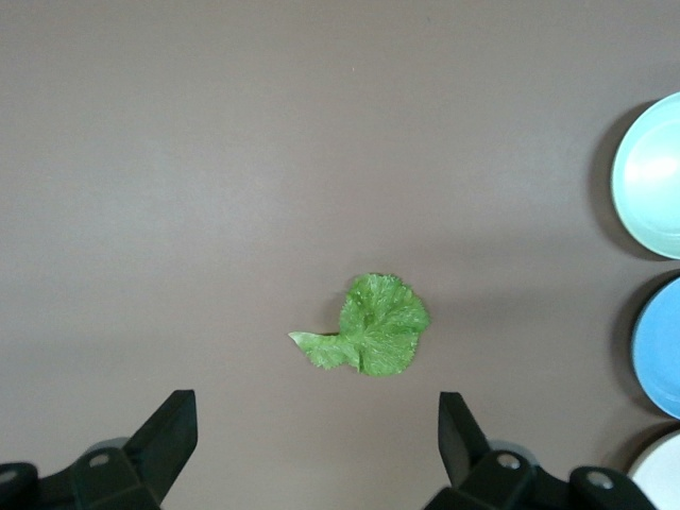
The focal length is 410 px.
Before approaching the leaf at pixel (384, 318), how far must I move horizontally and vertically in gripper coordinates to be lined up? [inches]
Move the gripper 2.4 inches to the right and 1.6 inches down.
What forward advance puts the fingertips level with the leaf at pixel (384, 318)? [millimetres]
That'd be 345 millimetres.
